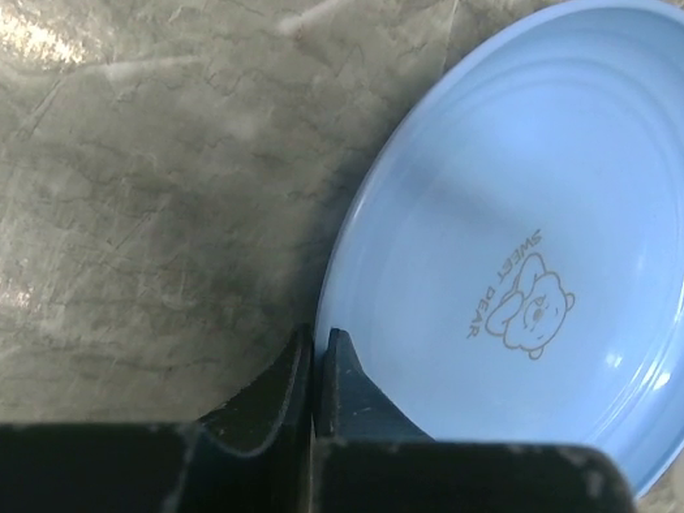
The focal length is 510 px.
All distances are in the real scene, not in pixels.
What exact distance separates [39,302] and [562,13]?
0.156 meters

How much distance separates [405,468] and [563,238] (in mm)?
177

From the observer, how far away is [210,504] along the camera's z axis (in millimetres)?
41

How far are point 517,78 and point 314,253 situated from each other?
3.13 inches

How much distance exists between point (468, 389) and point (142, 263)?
0.122 metres

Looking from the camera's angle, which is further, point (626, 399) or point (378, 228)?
point (626, 399)

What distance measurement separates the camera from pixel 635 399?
0.223 m

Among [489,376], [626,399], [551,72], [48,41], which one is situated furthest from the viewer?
[626,399]

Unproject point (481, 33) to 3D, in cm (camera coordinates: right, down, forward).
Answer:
(4.3, -6.8, 15.7)

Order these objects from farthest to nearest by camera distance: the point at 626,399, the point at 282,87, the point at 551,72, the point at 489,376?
the point at 626,399 > the point at 489,376 > the point at 551,72 > the point at 282,87

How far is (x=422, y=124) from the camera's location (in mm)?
142

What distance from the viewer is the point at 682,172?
0.197m

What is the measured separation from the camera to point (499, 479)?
0.031 meters

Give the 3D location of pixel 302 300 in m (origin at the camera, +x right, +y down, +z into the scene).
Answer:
(-0.012, 0.013, 0.153)

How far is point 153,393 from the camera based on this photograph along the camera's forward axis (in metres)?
0.139

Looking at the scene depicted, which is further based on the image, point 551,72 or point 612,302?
point 612,302

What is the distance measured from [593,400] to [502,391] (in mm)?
54

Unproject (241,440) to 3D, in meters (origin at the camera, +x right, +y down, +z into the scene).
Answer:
(-0.014, 0.025, 0.069)

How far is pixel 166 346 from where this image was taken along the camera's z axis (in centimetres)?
13.8

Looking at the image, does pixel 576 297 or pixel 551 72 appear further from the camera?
pixel 576 297

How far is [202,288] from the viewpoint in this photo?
13.8 cm

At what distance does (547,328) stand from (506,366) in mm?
23

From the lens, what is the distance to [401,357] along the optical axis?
0.168 metres
